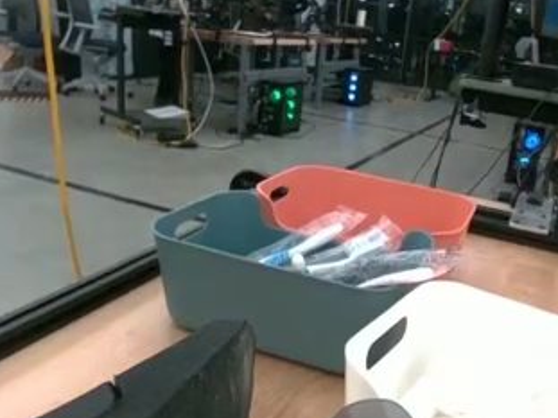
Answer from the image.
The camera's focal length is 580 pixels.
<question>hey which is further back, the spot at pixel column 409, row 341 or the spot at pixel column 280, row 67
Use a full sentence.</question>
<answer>Of the spot at pixel column 409, row 341 and the spot at pixel column 280, row 67, the one sitting further away is the spot at pixel column 280, row 67.</answer>
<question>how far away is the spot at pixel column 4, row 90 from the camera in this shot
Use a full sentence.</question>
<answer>The distance from the camera to the spot at pixel column 4, row 90 is 538 centimetres.</answer>
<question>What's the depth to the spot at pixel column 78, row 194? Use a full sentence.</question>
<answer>The camera sees the spot at pixel column 78, row 194 at a depth of 321 centimetres.</answer>
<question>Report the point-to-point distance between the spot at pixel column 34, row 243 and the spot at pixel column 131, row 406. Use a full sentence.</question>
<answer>The distance of the spot at pixel column 34, row 243 from the spot at pixel column 131, row 406 is about 274 centimetres.</answer>
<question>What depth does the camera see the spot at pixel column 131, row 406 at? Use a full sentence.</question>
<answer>The spot at pixel column 131, row 406 sits 7 centimetres from the camera.</answer>
